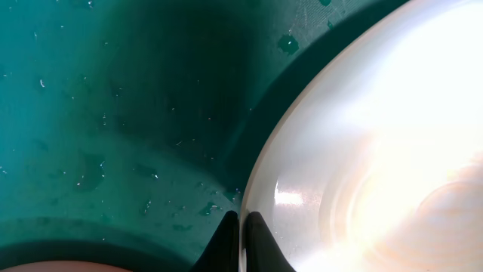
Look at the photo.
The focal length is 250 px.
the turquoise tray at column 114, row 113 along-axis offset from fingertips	2 centimeters
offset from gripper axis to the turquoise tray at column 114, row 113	left 5 centimeters; up 4 centimeters
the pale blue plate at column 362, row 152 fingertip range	6 centimeters
